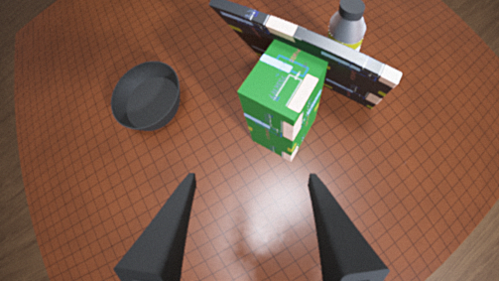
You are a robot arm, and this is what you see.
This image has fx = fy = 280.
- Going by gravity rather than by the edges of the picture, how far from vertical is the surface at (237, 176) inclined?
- approximately 90°
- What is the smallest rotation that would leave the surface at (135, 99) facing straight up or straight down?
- approximately 1°
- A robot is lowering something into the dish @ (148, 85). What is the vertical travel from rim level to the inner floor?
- approximately 29mm
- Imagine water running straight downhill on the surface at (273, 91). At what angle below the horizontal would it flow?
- approximately 0°
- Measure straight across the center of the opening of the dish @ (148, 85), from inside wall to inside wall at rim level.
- approximately 103mm
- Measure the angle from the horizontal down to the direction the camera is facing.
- approximately 70°
